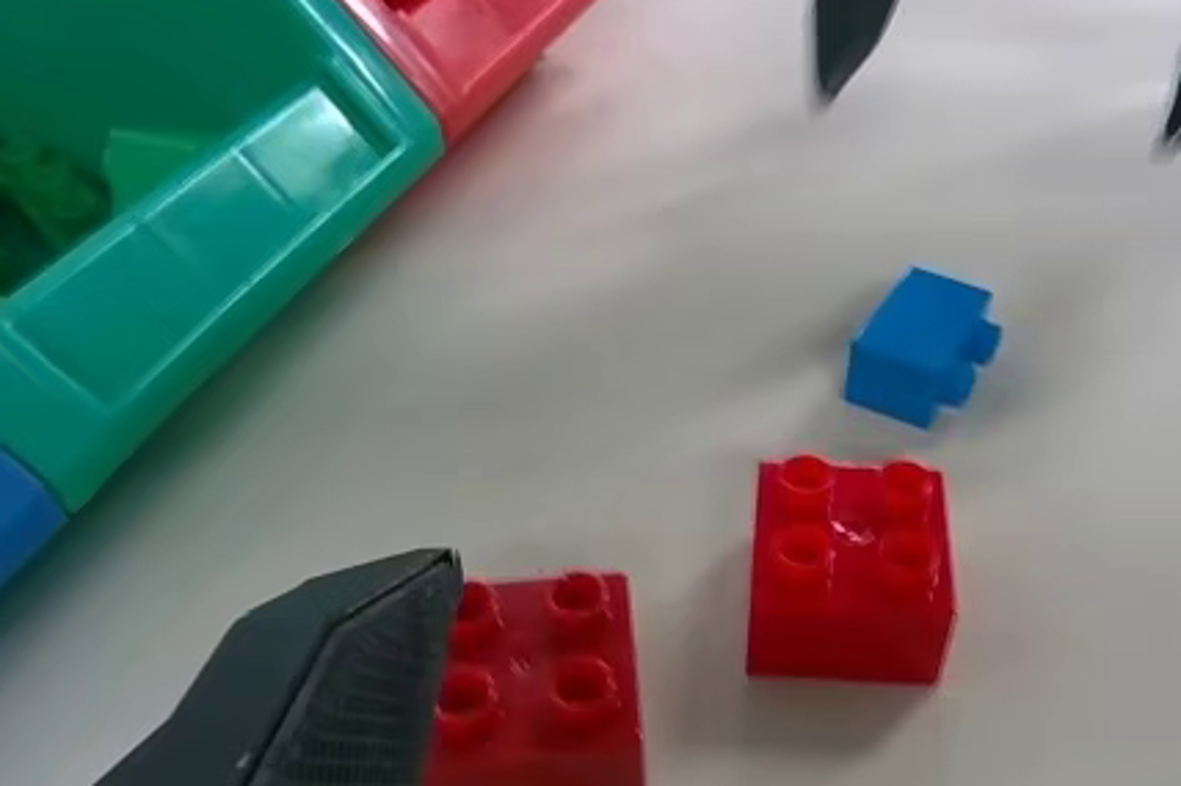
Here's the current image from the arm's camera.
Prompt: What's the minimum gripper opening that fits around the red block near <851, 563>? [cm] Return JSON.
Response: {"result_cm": 3.1}

